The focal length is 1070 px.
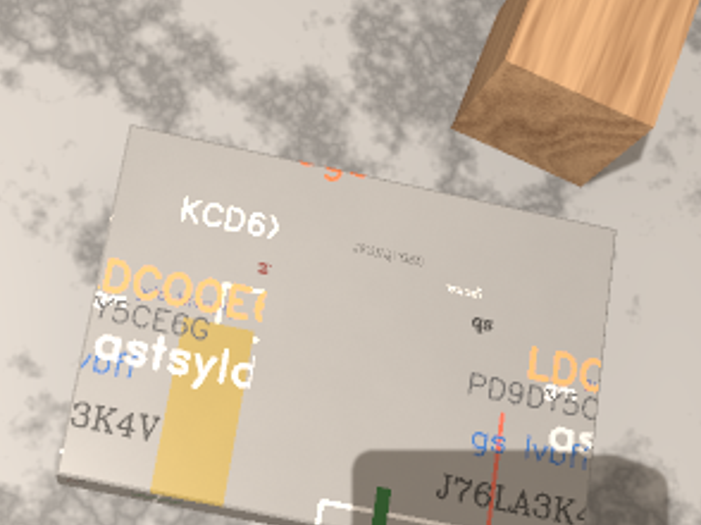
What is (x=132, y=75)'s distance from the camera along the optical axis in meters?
0.338

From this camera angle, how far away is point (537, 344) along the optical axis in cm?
31.1

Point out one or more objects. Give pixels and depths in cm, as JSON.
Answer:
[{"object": "cube", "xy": [578, 60], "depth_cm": 32.1}, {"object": "box", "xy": [342, 356], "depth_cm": 29.7}]

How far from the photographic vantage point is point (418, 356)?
30.2 centimetres

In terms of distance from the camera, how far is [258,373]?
0.951ft

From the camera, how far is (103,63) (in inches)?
13.28

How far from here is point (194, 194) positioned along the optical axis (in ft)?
0.986
